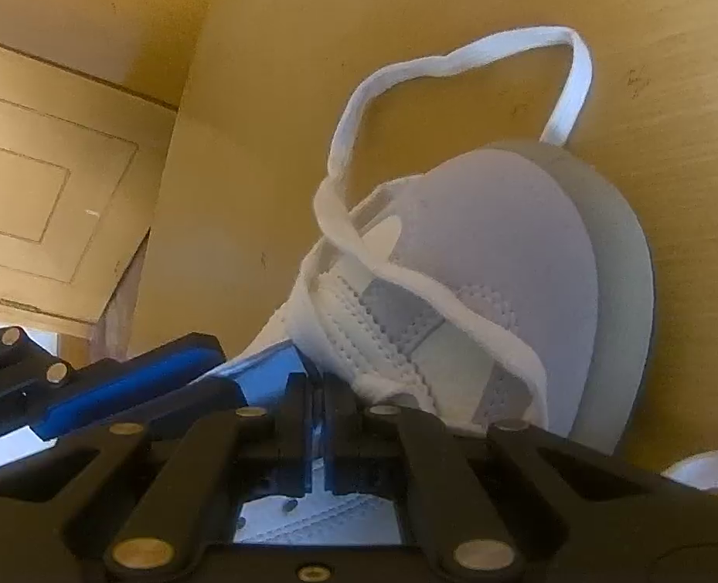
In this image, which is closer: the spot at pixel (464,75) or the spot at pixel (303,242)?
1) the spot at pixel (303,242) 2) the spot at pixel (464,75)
2
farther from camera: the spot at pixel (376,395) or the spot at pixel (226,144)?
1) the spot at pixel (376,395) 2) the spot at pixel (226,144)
2
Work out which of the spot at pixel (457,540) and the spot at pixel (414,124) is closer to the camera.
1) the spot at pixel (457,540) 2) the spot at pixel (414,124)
1
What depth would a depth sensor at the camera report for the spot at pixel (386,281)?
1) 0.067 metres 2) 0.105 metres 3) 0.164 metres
3
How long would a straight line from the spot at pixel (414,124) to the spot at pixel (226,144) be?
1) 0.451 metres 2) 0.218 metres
2
